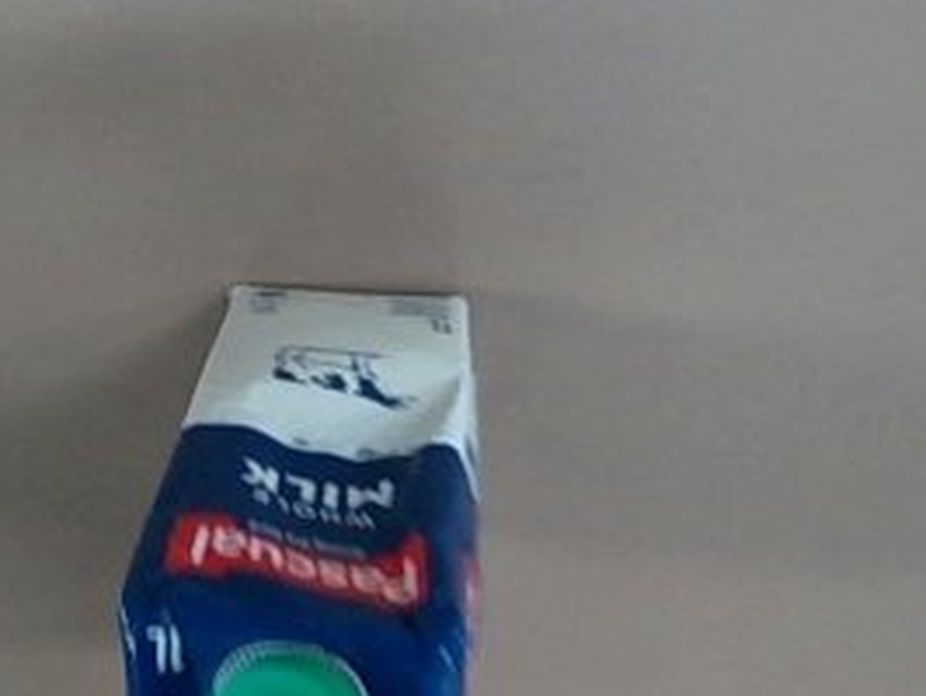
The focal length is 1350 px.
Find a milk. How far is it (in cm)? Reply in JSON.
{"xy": [297, 680], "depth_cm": 25.9}
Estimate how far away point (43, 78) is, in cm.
40.5
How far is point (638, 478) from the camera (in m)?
0.456
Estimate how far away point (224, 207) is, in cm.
42.1
